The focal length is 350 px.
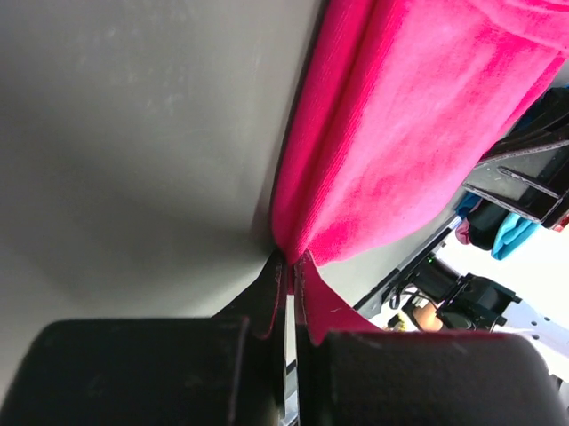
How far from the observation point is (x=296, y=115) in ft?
0.317

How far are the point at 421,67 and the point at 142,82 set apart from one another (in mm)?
94

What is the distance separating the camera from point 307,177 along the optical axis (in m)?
0.110

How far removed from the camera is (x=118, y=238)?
0.080m

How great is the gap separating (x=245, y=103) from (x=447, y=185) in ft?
0.543

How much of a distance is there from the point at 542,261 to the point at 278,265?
81.5 centimetres

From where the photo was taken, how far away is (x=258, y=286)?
10.1 centimetres

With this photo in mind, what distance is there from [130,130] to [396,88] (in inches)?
3.33

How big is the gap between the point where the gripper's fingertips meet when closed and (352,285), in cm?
19.4

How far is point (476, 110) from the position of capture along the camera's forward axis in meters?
0.175

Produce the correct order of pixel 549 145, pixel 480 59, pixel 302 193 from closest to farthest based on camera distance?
pixel 302 193, pixel 480 59, pixel 549 145

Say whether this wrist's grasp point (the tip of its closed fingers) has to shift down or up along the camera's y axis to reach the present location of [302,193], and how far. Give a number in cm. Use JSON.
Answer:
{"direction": "up", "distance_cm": 2.6}

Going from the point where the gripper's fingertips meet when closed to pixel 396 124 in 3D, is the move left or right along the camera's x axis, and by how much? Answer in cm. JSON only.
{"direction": "right", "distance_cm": 4.0}

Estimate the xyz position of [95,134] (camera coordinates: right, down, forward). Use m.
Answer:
(-0.034, -0.014, 0.061)

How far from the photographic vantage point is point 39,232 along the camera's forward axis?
0.214ft

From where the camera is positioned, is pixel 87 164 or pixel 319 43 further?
pixel 319 43

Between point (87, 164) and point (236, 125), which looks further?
point (236, 125)

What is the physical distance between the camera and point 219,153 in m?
0.086

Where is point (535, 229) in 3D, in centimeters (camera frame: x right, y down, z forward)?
(34.0, 2.2, 47.4)

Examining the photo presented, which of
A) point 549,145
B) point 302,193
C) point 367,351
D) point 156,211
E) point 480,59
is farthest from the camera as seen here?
point 549,145

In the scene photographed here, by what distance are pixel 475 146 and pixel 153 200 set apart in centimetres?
18.9

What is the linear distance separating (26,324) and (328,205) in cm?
9.0

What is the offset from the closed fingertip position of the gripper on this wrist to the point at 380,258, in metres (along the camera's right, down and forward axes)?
(0.093, 0.027, 0.207)

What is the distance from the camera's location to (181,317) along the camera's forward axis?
0.415ft

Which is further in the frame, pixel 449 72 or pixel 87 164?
pixel 449 72

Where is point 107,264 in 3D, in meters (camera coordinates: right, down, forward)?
(-0.044, 0.012, 0.083)

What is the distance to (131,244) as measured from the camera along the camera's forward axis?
0.277 ft
